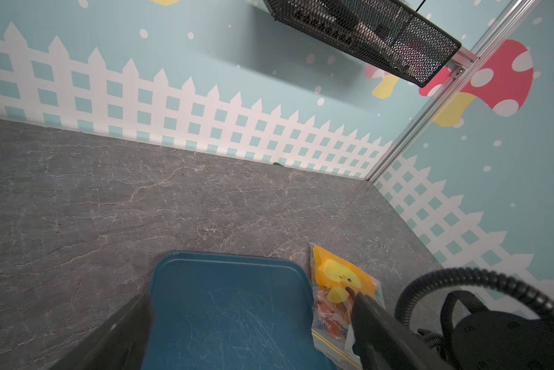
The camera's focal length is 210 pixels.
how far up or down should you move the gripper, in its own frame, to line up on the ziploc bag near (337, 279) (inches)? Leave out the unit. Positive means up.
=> -9.6
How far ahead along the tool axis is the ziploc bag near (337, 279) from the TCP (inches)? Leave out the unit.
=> 8.9
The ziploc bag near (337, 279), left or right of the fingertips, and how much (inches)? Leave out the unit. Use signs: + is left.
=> -6.5
